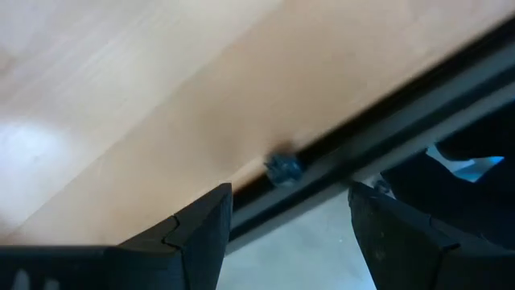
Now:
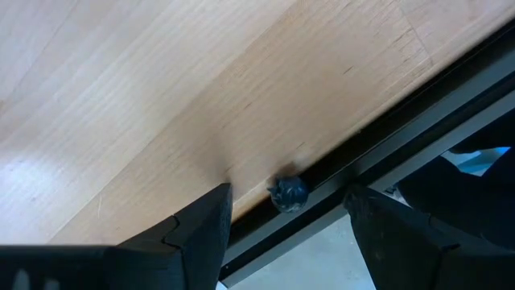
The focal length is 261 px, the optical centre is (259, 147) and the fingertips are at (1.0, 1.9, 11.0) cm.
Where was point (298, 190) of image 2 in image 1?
[294, 166]
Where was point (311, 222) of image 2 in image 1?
[302, 199]
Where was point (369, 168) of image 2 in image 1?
[362, 153]
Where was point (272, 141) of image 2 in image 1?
[271, 118]
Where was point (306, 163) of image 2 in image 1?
[302, 143]
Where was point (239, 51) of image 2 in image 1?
[246, 25]
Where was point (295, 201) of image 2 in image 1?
[290, 176]
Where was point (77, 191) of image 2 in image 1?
[79, 153]
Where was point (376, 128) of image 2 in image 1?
[373, 114]
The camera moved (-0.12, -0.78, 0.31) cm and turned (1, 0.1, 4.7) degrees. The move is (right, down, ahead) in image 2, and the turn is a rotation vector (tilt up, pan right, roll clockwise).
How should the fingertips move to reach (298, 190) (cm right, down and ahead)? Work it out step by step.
In image 1: (294, 166)
Lens distortion: small
Corrected for the turn = (294, 166) rotated by (-1, -0.1, -4.7) degrees = (295, 168)
Shift in y = 168 − 190 = -22 px
Pixels from centre = 168 − 147 = 21 px
Depth = (focal length × move down − pixels from centre × move ahead) / shift = (261 × (-0.78) − 21 × 0.31) / (-22) = (-203.58 − 6.51) / (-22) = -210.09 / (-22) = 9.5 cm
Right of the camera = (x − centre x) × depth / focal length = (298 − 259) × 9.5 / 261 = 1.4 cm
Down from the camera = (y − centre y) × depth / focal length = (190 − 147) × 9.5 / 261 = 1.6 cm
Offset = (right, down, depth) − fingertips = (1.4, 1.6, 9.5) − (1.0, 1.9, 11.0) = (0.4, -0.3, -1.5) cm
Between the fingers? yes
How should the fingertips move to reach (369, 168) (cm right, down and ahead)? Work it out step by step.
In image 1: (362, 153)
Lens distortion: small
Corrected for the turn = (362, 153) rotated by (-1, -0.1, -4.7) degrees = (362, 149)
Shift in y = 149 − 168 = -19 px
Pixels from centre = 149 − 147 = 2 px
Depth = (focal length × move down − pixels from centre × move ahead) / shift = (261 × (-0.78) − 2 × 0.31) / (-19) = (-203.58 − 0.62) / (-19) = -204.2 / (-19) = 10.7 cm
Right of the camera = (x − centre x) × depth / focal length = (369 − 259) × 10.7 / 261 = 4.5 cm
Down from the camera = (y − centre y) × depth / focal length = (168 − 147) × 10.7 / 261 = 0.9 cm
Offset = (right, down, depth) − fingertips = (4.5, 0.9, 10.7) − (1.0, 1.9, 11.0) = (3.5, -1.0, -0.3) cm
Between the fingers? maybe
